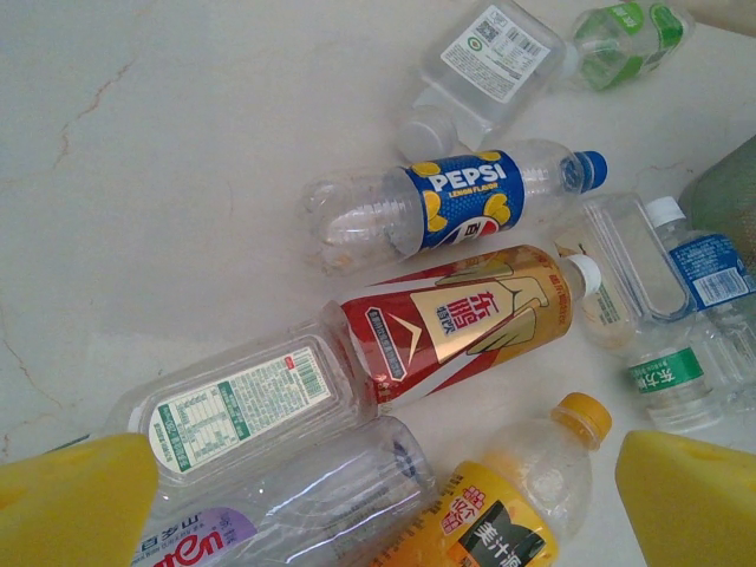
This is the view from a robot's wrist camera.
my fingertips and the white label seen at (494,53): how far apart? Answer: 34.2 centimeters
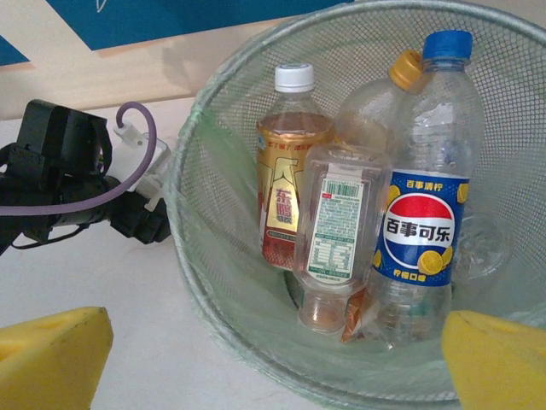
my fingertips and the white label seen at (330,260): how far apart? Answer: 14.6 centimeters
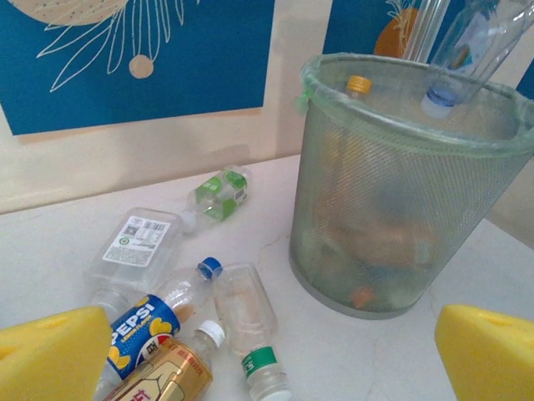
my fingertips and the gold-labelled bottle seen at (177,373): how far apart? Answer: 25.4 centimeters
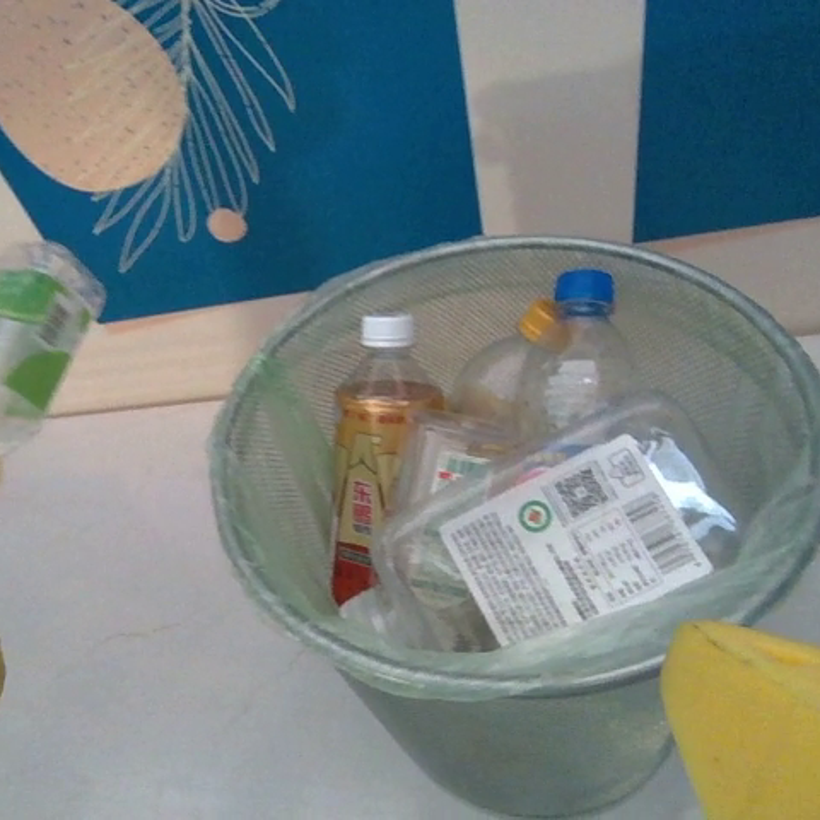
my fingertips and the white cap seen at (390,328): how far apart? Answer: 30.3 centimeters
